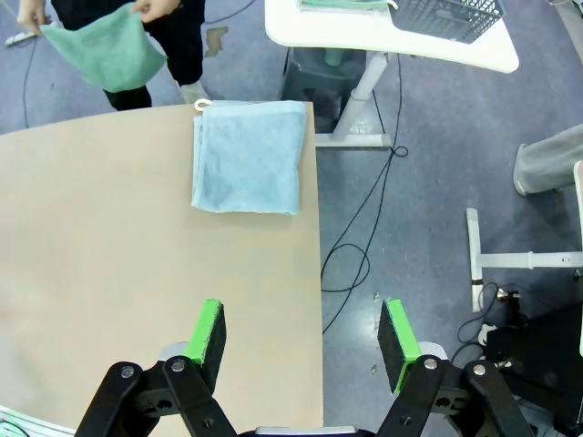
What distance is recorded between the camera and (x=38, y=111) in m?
1.387

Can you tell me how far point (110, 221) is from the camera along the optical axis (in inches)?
19.56

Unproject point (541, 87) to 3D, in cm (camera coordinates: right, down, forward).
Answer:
(164.7, -92.0, 159.9)

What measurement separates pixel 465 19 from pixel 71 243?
0.866 m

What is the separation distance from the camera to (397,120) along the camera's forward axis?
148.4 cm

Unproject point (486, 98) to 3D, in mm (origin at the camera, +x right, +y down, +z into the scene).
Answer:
(1095, -722, 1543)

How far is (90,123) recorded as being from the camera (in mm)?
513

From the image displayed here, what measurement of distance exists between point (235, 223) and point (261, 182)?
0.254 feet

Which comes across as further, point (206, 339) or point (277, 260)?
point (277, 260)

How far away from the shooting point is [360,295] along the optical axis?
4.571ft

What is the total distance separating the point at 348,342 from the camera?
4.495 feet

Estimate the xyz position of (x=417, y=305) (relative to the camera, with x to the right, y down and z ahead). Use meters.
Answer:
(0.567, 0.360, 1.403)

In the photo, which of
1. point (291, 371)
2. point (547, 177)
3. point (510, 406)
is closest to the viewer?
point (510, 406)

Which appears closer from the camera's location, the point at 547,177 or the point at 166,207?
the point at 166,207

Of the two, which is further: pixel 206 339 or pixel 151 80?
pixel 151 80

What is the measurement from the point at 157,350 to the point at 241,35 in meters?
1.562

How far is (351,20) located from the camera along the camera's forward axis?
0.569 metres

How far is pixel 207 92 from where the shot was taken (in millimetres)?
1446

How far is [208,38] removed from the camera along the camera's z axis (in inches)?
58.23

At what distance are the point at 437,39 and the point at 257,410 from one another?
0.800 m

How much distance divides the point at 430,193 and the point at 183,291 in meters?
1.290

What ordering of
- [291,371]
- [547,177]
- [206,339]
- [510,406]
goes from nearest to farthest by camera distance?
[510,406]
[206,339]
[291,371]
[547,177]

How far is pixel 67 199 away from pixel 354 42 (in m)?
0.612
